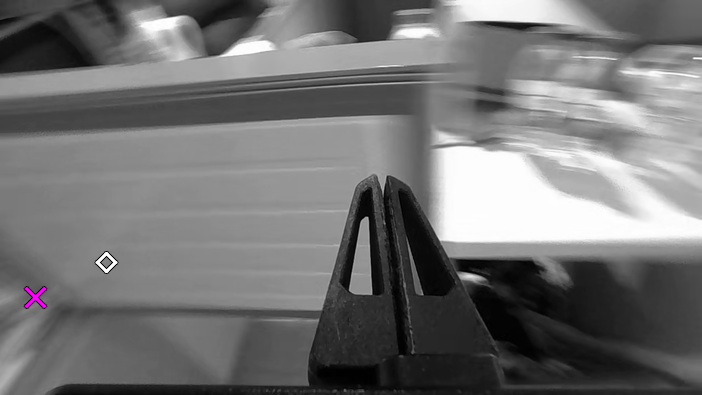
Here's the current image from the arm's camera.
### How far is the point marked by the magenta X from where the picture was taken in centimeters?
48.3

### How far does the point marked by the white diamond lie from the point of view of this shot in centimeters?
43.8

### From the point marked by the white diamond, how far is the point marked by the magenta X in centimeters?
14.7

